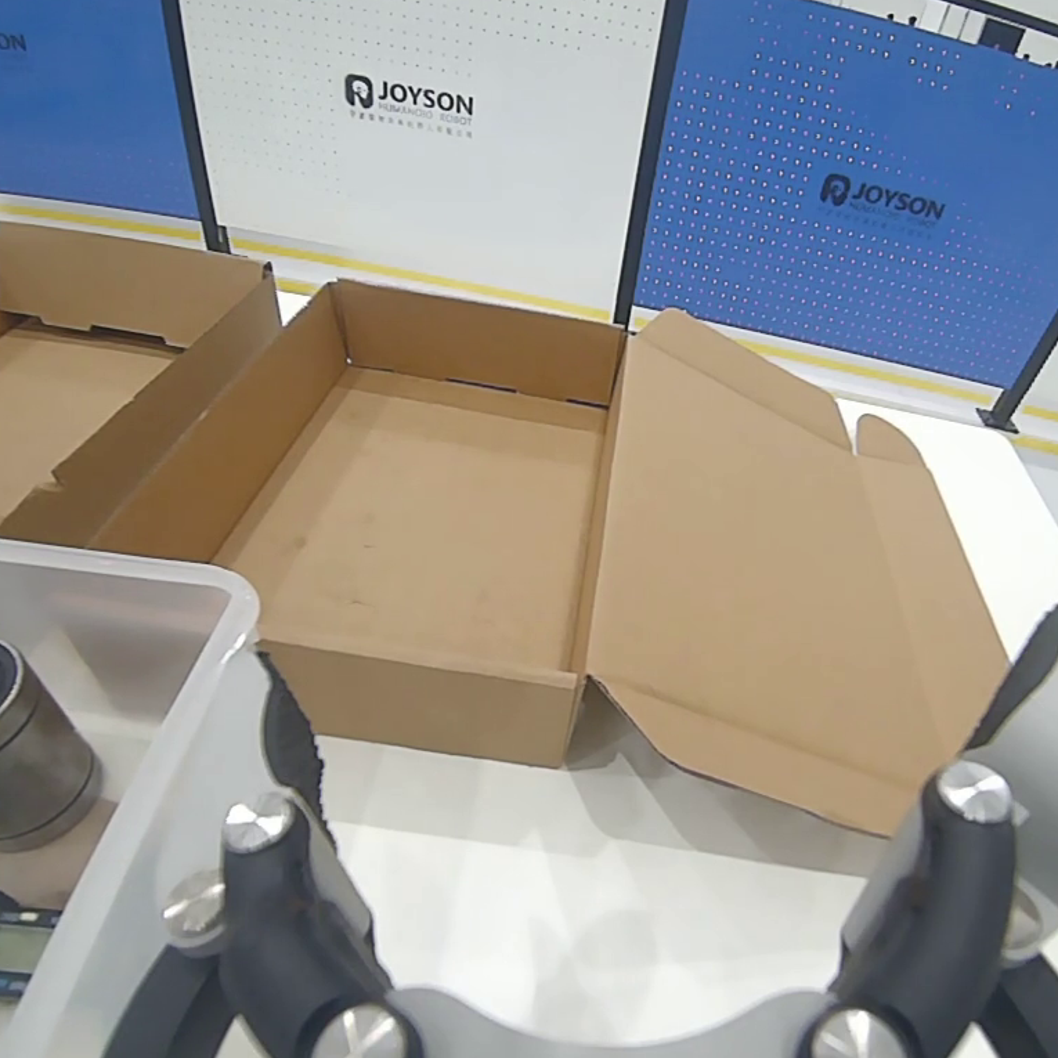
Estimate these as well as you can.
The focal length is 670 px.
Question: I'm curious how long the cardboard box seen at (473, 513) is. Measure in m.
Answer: 0.484 m.

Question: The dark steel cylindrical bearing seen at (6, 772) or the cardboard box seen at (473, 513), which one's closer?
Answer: The dark steel cylindrical bearing.

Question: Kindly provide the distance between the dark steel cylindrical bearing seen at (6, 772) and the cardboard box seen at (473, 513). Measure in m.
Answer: 0.260 m.

